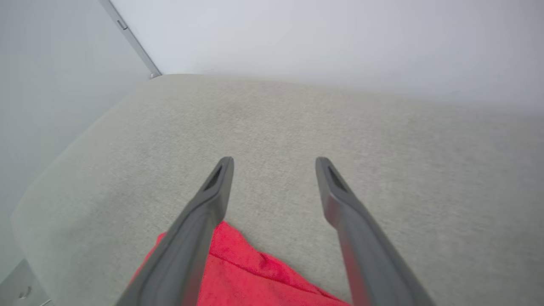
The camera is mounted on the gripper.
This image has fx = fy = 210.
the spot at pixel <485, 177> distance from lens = 23 centimetres
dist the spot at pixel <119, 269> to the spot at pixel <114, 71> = 81 centimetres
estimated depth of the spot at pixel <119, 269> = 26 centimetres
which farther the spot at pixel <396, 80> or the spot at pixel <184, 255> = The spot at pixel <396, 80>
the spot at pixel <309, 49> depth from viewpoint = 52 centimetres
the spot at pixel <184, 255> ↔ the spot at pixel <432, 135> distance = 34 centimetres
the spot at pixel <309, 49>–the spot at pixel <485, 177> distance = 44 centimetres
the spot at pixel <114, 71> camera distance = 79 centimetres
